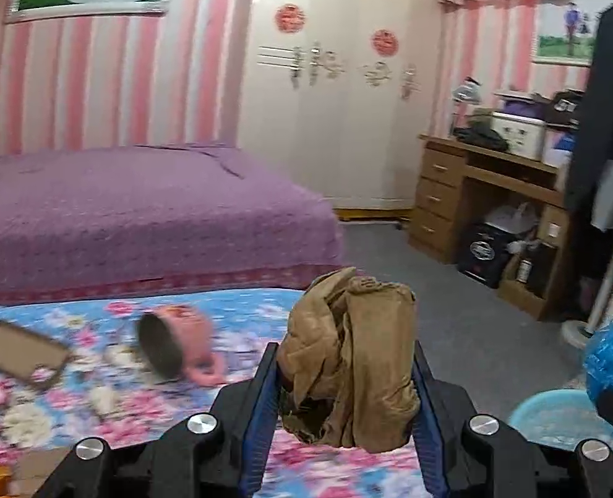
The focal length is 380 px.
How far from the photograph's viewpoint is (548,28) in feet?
5.896

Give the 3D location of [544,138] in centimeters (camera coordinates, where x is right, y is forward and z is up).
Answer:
(132.3, 179.2, 64.2)

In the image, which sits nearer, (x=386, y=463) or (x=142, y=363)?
(x=386, y=463)

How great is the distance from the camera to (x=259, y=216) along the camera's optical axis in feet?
3.656

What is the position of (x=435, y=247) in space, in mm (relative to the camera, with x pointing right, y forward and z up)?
(793, 2263, 14)

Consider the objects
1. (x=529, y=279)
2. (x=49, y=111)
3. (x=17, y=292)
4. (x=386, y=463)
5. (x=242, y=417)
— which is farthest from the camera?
(x=49, y=111)

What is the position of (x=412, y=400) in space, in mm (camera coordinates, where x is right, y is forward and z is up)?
(27, 89, -39)

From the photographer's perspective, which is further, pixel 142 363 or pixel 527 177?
pixel 527 177

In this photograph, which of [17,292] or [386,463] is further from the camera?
[17,292]

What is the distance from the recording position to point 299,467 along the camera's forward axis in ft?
0.961

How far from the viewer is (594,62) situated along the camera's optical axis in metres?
1.101

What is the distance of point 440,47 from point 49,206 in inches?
115.38

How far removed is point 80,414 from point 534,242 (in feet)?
6.319

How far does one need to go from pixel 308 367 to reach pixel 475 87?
2.466 metres

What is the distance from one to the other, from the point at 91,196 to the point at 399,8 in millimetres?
2521

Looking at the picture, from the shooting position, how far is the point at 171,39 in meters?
2.425

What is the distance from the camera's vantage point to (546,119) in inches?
69.18

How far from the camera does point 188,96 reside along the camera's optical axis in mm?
2649

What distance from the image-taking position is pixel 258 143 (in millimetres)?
2396

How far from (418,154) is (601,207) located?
1.858 m

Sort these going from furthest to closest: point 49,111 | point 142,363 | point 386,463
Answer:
point 49,111, point 142,363, point 386,463

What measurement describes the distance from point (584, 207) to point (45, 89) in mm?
3360

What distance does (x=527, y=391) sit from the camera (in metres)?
1.092
